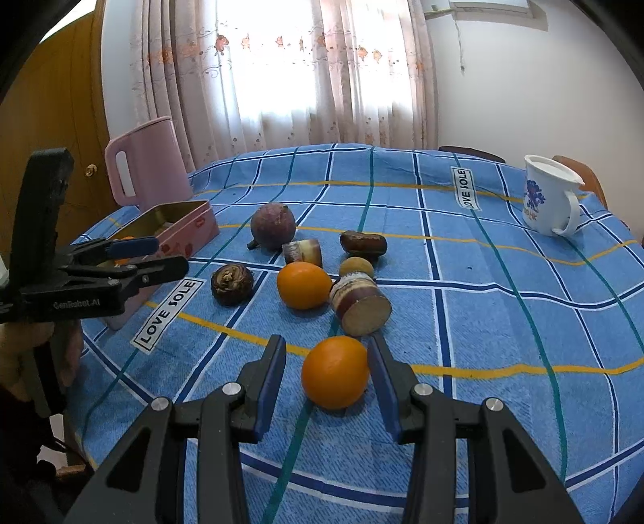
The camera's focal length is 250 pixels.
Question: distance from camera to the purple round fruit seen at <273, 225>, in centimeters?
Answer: It's 23.2 centimeters away.

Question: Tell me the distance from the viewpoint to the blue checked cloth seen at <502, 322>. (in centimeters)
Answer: I'd say 14.1 centimeters.

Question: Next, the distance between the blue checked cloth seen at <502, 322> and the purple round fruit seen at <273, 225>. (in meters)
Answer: Estimated: 0.215 meters.

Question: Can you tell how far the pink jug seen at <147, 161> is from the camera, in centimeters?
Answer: Looks like 38.4 centimeters.

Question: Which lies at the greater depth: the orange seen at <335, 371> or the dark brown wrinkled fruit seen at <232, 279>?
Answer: Looks like the dark brown wrinkled fruit.

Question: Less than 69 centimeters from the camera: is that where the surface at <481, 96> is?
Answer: Nope.

